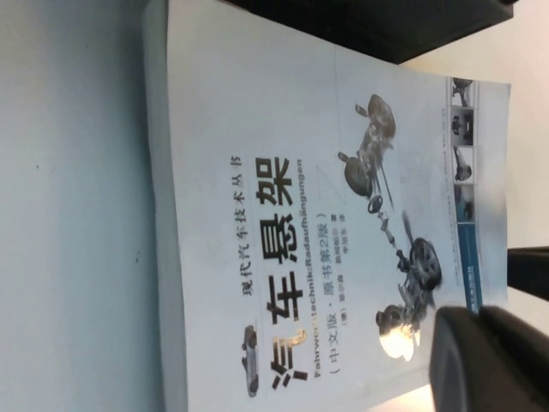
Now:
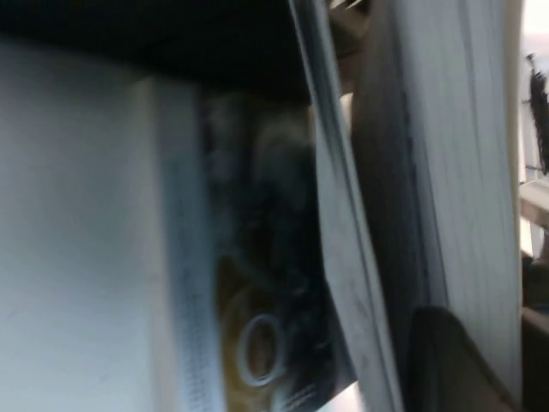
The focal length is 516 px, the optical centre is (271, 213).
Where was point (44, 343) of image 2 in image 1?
[84, 213]
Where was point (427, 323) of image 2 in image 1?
on the gripper
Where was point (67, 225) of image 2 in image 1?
[120, 117]
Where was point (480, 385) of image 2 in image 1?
on the gripper
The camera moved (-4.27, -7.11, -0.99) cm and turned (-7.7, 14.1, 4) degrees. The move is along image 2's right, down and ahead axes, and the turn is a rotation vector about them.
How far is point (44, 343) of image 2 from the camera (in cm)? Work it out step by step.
Same point in image 1: (84, 213)
Lens distortion: small
With the camera's turn undone = (84, 213) rotated by (7.7, -14.1, -4) degrees = (-82, 158)
Shift in y = 158 - 343 = -185 px
Pixels from centre = 158 - 213 = -55 px
Depth = (focal length * move down - pixels from centre * move ahead) / shift = (516 * (-7.11) - (-55) * (-0.99)) / (-185) = (-3668.76 - 54.45) / (-185) = -3723.21 / (-185) = 20.1 cm
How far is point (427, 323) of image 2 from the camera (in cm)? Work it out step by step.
Same point in image 1: it moves with the camera, so can't triangulate
Estimated depth: about 10.2 cm
